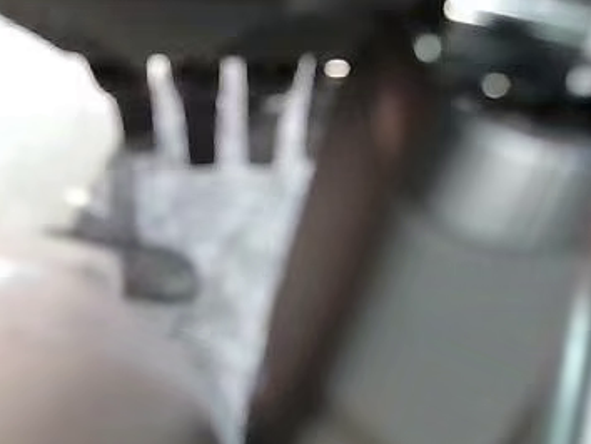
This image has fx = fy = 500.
estimated 3D distance, the spot at <476, 296> to the spot at <181, 54>:
5.3 cm
direct distance the spot at <461, 292>–the spot at <19, 9>:
6.4 cm
the spot at <511, 132> / the spot at <404, 282> distance:
2.0 cm
farther target (the spot at <181, 54>, the spot at <272, 141>):
the spot at <272, 141>
